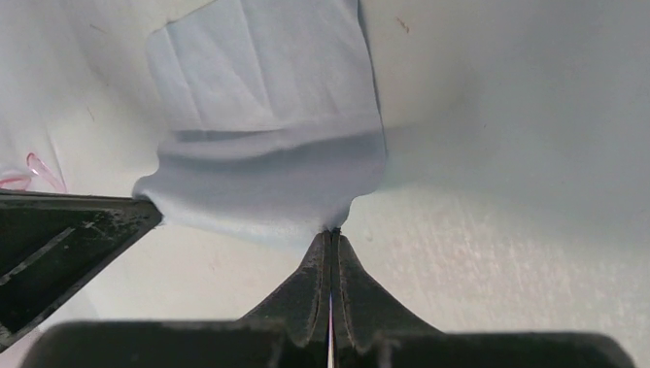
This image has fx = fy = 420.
Prompt: Can you measure point (122, 214) to point (218, 20) (cm)?
Response: 10.4 cm

Prompt: For this image, determine the depth of point (478, 39). I need it in cm.
Response: 12.8 cm

Prompt: Distance from camera to point (155, 317): does it exceed 20 cm?
Response: Yep

